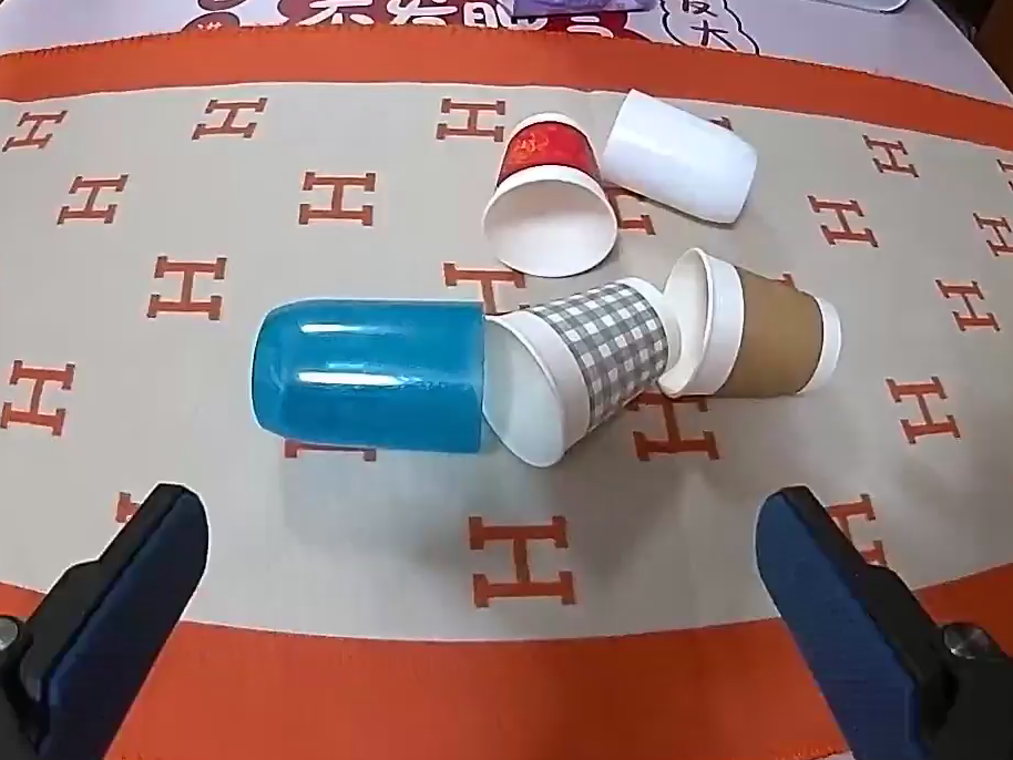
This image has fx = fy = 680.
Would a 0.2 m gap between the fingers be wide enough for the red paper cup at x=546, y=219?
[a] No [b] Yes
b
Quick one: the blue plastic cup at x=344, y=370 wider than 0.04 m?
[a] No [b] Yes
b
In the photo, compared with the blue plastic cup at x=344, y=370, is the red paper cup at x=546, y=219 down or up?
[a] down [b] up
b
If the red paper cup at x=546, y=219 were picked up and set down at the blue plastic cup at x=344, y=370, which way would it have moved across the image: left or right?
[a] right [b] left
b
